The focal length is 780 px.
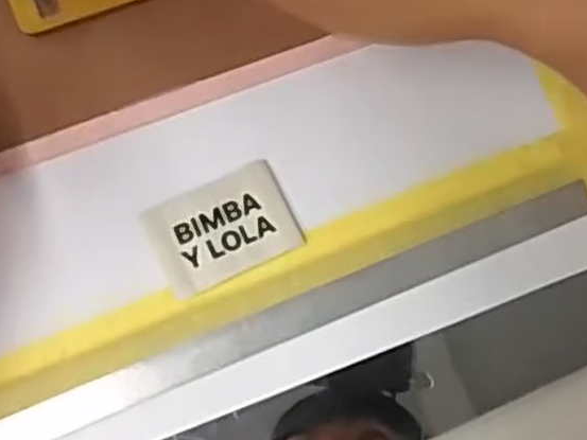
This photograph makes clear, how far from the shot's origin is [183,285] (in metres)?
0.335

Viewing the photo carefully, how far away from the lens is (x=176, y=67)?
0.352 metres

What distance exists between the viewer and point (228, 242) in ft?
1.103

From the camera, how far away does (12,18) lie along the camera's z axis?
0.352m

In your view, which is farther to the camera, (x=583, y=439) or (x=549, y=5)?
(x=583, y=439)

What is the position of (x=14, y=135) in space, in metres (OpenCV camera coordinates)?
(-0.118, -0.037, 0.347)

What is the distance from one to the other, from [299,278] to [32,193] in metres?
0.119

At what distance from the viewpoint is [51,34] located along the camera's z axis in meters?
0.354

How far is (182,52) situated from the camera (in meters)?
0.352

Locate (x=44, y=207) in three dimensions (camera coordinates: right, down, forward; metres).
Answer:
(-0.105, -0.006, 0.346)

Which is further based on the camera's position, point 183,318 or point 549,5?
point 183,318

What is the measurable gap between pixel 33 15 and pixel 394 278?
0.194 m

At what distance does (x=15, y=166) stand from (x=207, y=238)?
86mm

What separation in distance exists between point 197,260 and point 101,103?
83mm

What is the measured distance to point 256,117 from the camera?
0.346 metres

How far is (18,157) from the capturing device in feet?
1.127

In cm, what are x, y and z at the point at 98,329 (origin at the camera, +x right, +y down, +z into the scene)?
(-8.0, 4.5, 33.3)

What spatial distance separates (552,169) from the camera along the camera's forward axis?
0.335m

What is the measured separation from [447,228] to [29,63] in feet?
0.644

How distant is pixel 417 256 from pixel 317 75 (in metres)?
0.092

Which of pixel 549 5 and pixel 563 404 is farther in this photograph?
pixel 563 404
